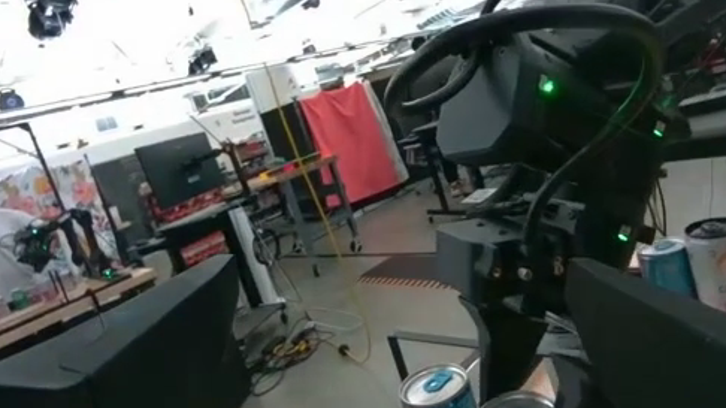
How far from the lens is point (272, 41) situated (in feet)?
17.17

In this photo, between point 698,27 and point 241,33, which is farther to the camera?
point 241,33

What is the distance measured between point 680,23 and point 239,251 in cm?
356.1

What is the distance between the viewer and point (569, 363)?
243 millimetres

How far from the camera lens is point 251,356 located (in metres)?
3.16

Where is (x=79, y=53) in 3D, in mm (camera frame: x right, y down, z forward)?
(-2638, -1406, 4419)

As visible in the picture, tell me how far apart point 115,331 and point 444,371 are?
333mm

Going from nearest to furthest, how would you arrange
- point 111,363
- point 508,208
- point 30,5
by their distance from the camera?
point 111,363
point 508,208
point 30,5

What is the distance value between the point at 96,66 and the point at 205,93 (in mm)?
1036

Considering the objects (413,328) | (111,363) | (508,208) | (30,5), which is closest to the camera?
(111,363)

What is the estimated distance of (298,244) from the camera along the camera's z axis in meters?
5.17

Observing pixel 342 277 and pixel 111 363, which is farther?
pixel 342 277

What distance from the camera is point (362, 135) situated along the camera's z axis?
5.65 metres

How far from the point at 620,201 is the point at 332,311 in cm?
332.1

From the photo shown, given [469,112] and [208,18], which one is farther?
[208,18]

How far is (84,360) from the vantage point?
6.1 cm

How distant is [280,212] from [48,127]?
7.418 feet

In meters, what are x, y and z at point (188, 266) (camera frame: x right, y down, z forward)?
(-1.255, 0.451, 3.481)

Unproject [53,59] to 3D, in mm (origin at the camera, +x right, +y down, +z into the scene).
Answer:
(-2824, -1320, 4315)

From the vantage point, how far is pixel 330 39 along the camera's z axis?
540.2 centimetres

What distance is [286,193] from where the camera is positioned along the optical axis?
4.63 meters

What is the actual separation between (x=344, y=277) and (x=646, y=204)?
12.894 ft

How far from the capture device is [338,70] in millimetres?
5572
